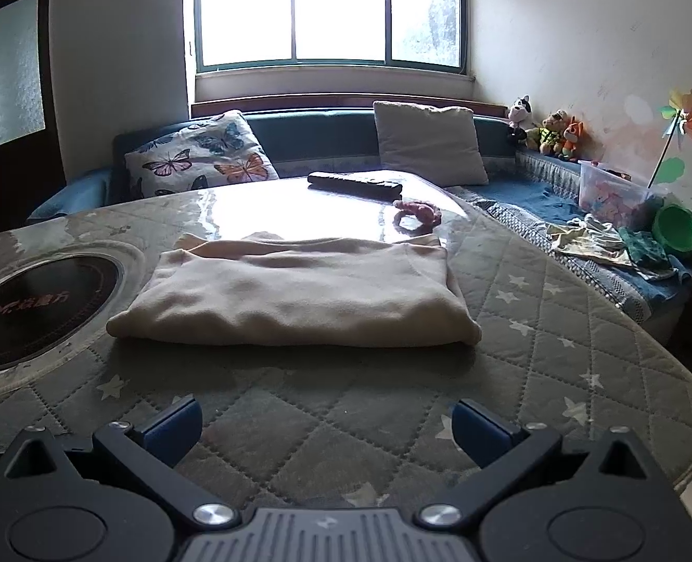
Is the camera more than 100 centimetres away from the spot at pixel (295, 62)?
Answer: yes
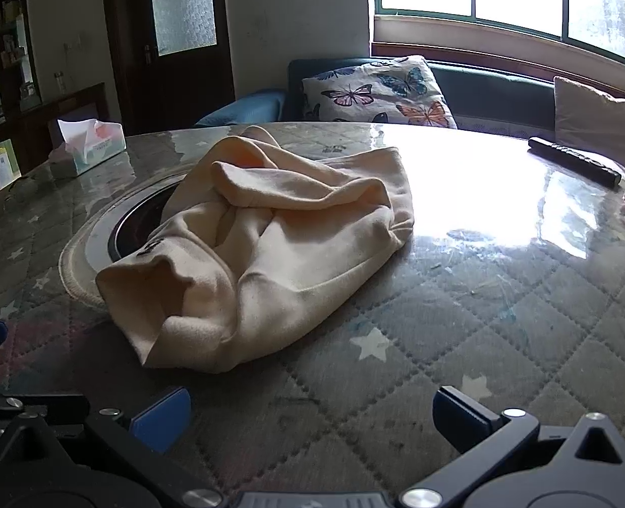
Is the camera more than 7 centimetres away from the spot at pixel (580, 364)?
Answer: yes
